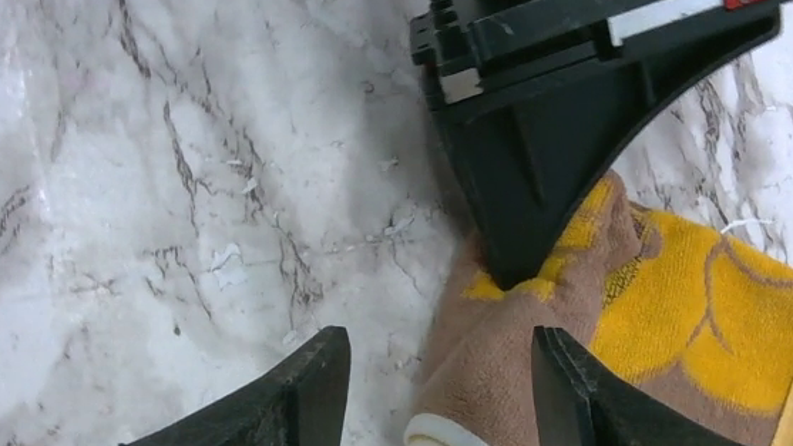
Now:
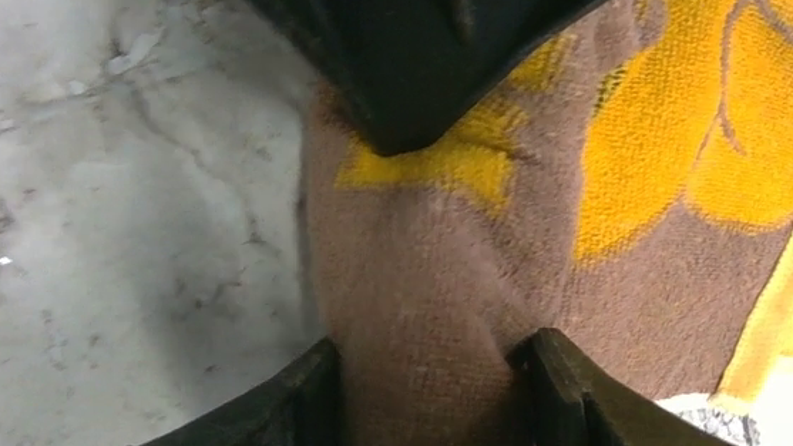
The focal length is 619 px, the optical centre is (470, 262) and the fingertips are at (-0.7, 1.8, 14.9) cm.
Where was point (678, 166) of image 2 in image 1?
[674, 338]
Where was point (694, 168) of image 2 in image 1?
[688, 347]
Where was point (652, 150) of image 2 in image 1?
[656, 325]
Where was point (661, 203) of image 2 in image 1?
[662, 359]
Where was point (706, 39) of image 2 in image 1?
[692, 265]
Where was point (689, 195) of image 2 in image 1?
[687, 368]
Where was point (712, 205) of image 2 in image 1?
[708, 383]
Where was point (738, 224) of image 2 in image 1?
[731, 403]
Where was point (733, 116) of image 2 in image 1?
[720, 323]
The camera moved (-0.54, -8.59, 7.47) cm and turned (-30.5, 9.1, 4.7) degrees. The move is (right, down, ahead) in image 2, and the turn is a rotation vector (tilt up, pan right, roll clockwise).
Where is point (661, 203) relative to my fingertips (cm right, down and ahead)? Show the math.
Same point in image 1: (662, 359)
Lens distortion: small
With the camera's turn undone = (662, 359) rotated by (30.5, -9.1, -4.7) degrees = (559, 6)
Parallax in y = 6 - 203 = -197 px
Pixels from centre = 6 - 262 = -256 px
Depth = (focal length · move down - pixels from centre · move ahead) / parallax = (619 · (-8.59) - (-256) · 7.47) / (-197) = (-5317.21 - (-1912.32)) / (-197) = -3404.89 / (-197) = 17.3 cm
Right of the camera = (x - centre x) · depth / focal length = (661 - 470) · 17.3 / 619 = 5.3 cm
Down from the camera = (y - centre y) · depth / focal length = (203 - 262) · 17.3 / 619 = -1.6 cm
Offset = (right, down, depth) - fingertips = (5.3, -1.6, 17.3) - (-0.7, 1.8, 14.9) = (6.0, -3.4, 2.4) cm
Between the fingers? no
